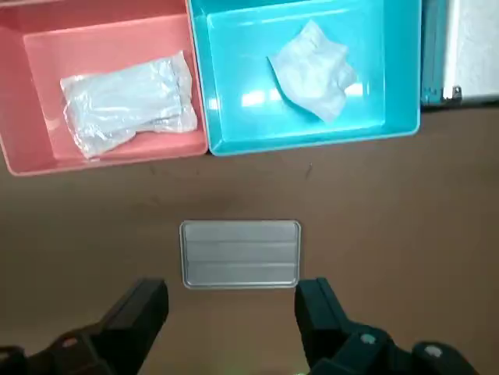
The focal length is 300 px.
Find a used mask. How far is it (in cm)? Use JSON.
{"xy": [312, 69], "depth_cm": 51.0}
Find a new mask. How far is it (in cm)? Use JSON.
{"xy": [129, 101], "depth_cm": 52.0}
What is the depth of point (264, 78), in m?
0.53
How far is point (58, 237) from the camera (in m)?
0.61
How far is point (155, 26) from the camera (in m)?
0.52
